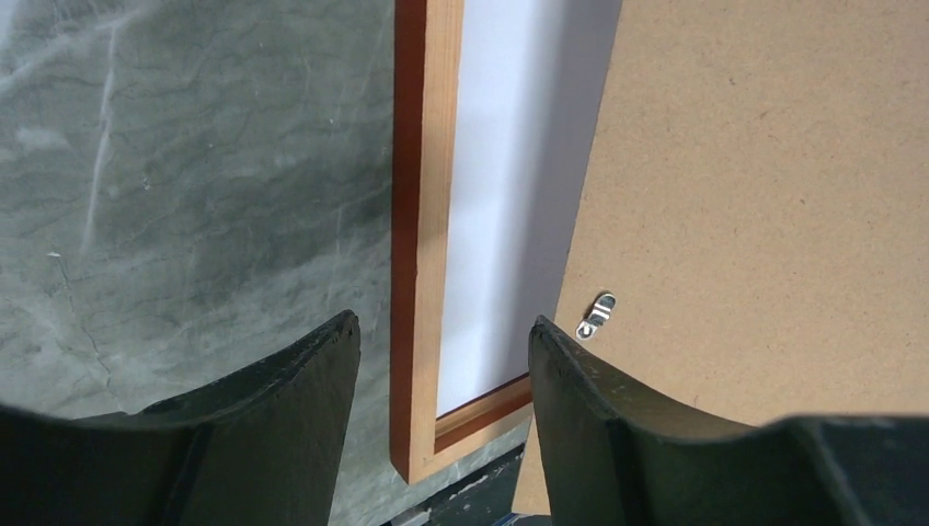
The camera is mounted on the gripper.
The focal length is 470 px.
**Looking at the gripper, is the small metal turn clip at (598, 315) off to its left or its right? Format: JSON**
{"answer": "right"}

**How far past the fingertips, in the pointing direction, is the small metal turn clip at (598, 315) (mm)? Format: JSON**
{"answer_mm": 23}

